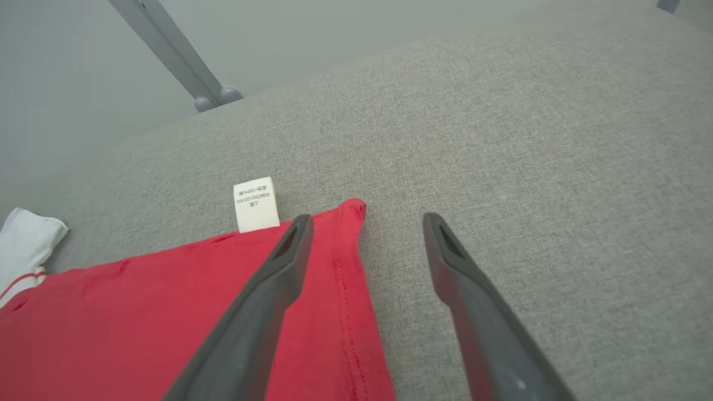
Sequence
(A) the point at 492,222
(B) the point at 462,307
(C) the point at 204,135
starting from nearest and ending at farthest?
1. (B) the point at 462,307
2. (A) the point at 492,222
3. (C) the point at 204,135

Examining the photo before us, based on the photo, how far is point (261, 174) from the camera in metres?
0.221

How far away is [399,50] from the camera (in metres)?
0.299

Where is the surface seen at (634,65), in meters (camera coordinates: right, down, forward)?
(0.212, -0.103, 0.200)

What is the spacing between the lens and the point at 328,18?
49.9cm

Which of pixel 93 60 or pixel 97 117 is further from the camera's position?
pixel 97 117

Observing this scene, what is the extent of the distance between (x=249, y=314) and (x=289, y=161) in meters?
0.167

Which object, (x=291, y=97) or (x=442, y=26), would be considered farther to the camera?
(x=442, y=26)

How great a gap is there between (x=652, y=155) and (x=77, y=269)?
40.1 cm

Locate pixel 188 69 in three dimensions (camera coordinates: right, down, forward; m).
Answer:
(-0.340, -0.264, 0.549)

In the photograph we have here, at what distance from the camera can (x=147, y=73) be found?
54.0 centimetres

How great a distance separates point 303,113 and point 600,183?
0.227 meters

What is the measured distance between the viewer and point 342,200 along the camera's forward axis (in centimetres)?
18.7

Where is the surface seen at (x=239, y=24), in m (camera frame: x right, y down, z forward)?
(-0.211, -0.317, 0.491)

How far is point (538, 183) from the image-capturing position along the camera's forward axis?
0.162 metres

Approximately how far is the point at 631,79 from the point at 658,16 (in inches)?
4.67

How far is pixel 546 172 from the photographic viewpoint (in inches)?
6.50

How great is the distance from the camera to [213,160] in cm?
24.9

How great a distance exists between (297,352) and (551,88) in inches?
9.73

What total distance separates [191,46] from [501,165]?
0.591 meters

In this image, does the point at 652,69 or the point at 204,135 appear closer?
the point at 652,69

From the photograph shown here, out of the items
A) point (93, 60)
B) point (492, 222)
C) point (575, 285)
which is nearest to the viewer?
point (575, 285)

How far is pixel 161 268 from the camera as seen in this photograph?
18.6 centimetres
